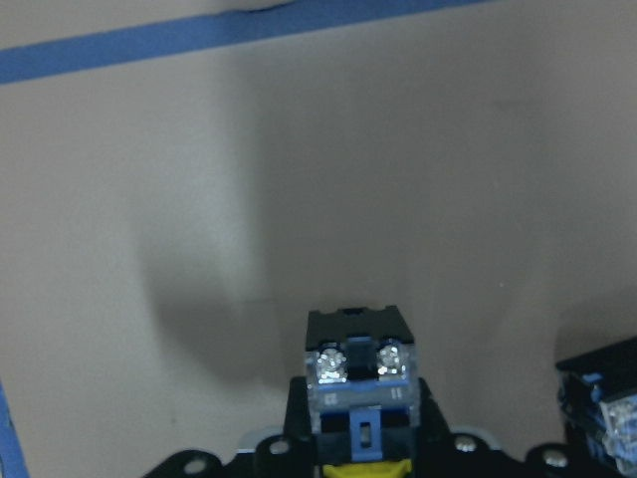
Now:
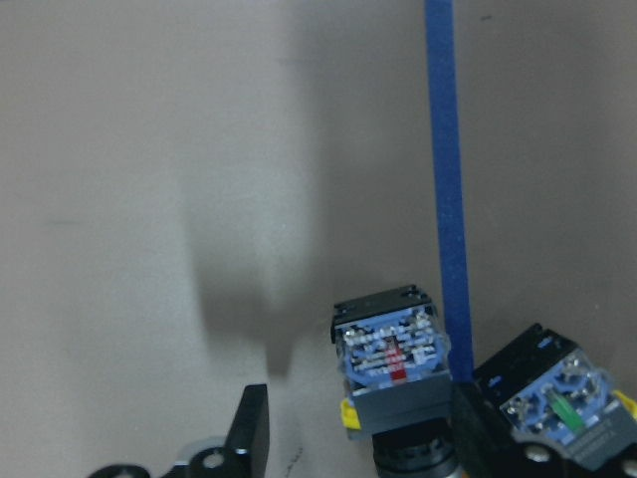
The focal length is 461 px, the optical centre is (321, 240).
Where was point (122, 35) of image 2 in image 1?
[229, 104]
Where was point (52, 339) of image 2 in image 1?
[177, 394]
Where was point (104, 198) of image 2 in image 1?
[219, 259]
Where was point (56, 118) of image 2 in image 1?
[169, 187]
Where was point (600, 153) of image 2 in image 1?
out of view
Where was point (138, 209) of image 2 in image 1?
[253, 266]
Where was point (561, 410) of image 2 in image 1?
out of view
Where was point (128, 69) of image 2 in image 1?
[236, 136]
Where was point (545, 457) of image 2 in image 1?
on the gripper
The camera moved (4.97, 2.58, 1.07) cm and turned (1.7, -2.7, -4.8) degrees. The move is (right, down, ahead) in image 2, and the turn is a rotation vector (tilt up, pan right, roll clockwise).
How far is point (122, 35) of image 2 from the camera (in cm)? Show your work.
Same point in image 1: (229, 104)
Lens distortion: small
Without the rotation = (229, 104) rotated by (-1.7, 2.7, 4.8) degrees = (263, 114)
Disparity in x = 263 - 122 = 141 px
Pixels from centre = 263 - 321 = -58 px
Depth = (focal length * move right - pixels from centre * move ahead) / disparity = (461 * 4.97 - (-58) * 1.07) / 141 = (2291.17 - (-62.06)) / 141 = 2353.23 / 141 = 16.7 cm
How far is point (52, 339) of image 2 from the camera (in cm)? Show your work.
Same point in image 1: (177, 394)
Lens distortion: small
Without the rotation = (177, 394) rotated by (-1.7, 2.7, 4.8) degrees = (186, 395)
Disparity in x = 186 - 52 = 134 px
Pixels from centre = 186 - 321 = -135 px
Depth = (focal length * move right - pixels from centre * move ahead) / disparity = (461 * 4.97 - (-135) * 1.07) / 134 = (2291.17 - (-144.45)) / 134 = 2435.62 / 134 = 18.2 cm
